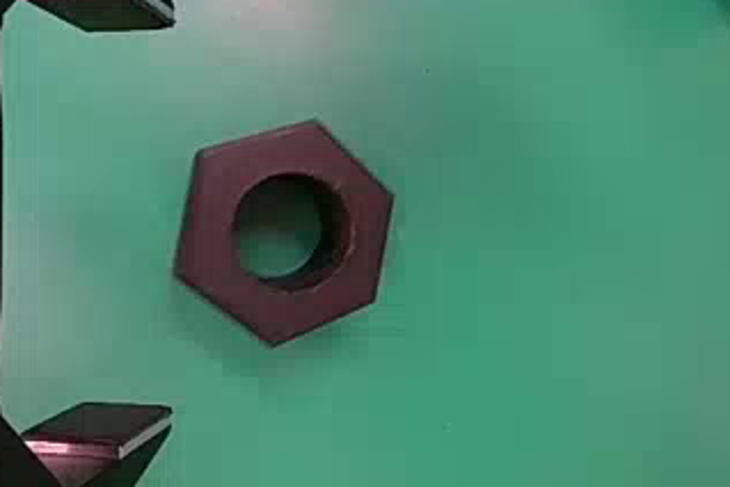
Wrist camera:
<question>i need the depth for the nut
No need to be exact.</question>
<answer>The z-distance from the camera to the nut is 21 centimeters.</answer>
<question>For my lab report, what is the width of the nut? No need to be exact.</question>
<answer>The true width of the nut is 8 centimeters.</answer>
